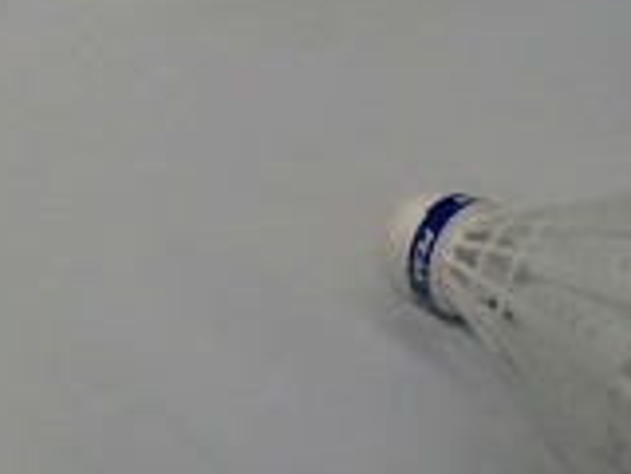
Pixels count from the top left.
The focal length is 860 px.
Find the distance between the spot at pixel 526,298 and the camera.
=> ~6.0 inches.
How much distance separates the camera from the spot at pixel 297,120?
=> ~9.7 inches.
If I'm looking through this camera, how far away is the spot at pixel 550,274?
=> ~5.8 inches.
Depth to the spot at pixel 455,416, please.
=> ~6.8 inches.
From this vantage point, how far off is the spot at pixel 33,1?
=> ~12.3 inches.
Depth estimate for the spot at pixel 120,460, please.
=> ~6.9 inches.
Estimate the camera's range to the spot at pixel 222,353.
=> ~7.5 inches.
